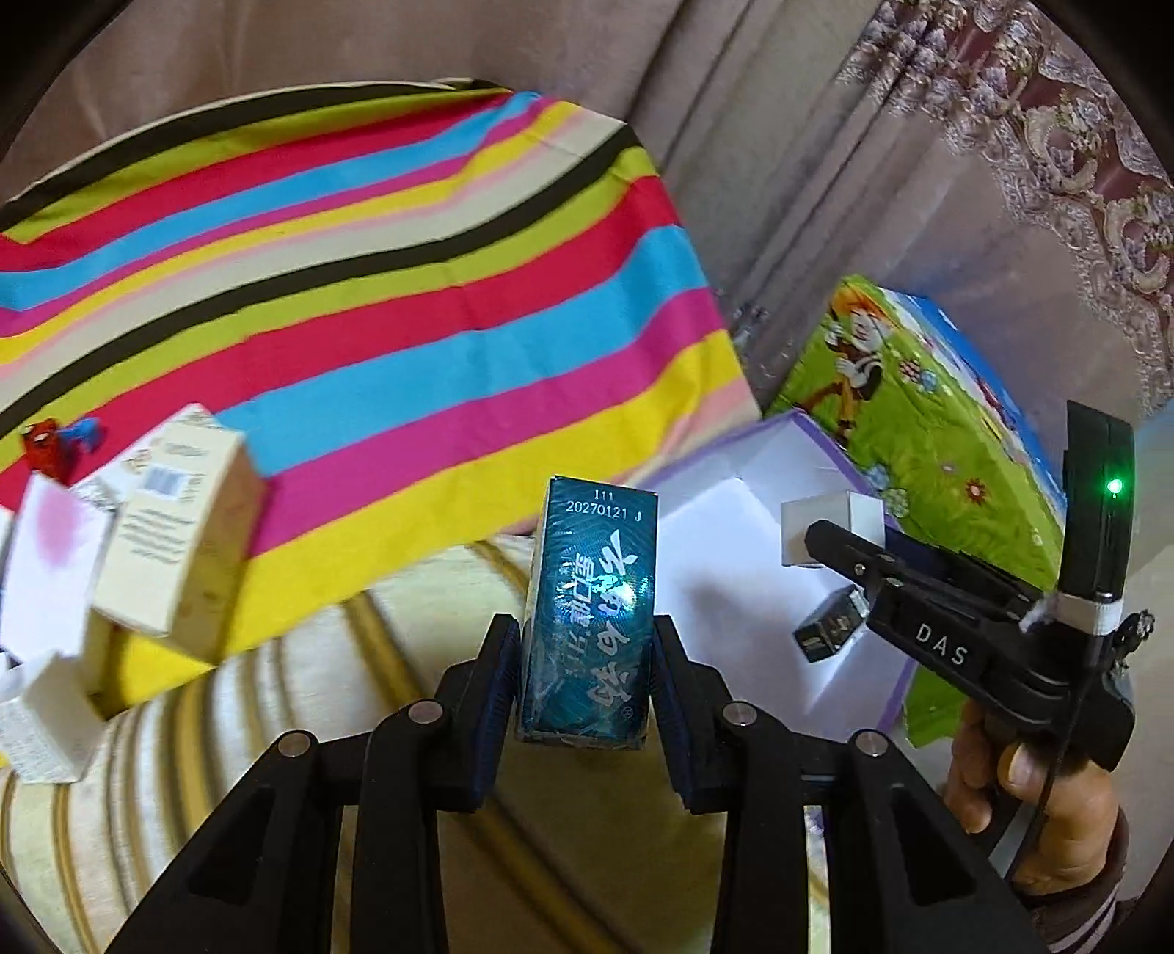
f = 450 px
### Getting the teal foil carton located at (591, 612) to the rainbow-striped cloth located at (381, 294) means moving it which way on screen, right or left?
left

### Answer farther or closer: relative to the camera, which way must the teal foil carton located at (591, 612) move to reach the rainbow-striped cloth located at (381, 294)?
farther

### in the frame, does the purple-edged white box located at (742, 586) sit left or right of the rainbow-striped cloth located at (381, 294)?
right

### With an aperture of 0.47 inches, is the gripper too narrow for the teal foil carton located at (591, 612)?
yes

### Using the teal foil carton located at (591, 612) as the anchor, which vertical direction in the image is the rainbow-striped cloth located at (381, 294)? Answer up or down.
up

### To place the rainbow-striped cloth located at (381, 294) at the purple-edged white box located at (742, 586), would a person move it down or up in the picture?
down

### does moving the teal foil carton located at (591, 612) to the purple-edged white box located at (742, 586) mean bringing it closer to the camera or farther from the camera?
farther

